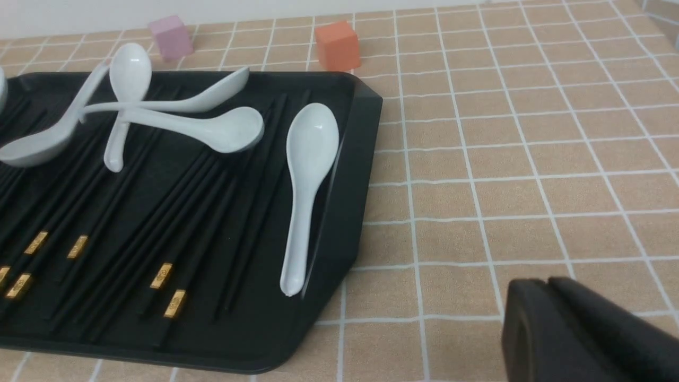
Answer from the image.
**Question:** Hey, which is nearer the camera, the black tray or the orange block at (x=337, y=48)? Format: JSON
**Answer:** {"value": "black tray"}

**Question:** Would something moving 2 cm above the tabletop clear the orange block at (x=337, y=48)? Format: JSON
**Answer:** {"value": false}

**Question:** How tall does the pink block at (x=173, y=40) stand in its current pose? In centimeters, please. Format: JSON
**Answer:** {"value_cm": 3.3}

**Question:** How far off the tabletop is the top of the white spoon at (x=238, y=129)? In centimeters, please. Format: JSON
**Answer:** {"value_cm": 3.6}

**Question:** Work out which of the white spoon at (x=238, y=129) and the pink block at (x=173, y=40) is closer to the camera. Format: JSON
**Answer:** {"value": "white spoon"}

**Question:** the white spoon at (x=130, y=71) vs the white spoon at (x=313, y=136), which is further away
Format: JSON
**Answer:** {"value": "white spoon at (x=130, y=71)"}

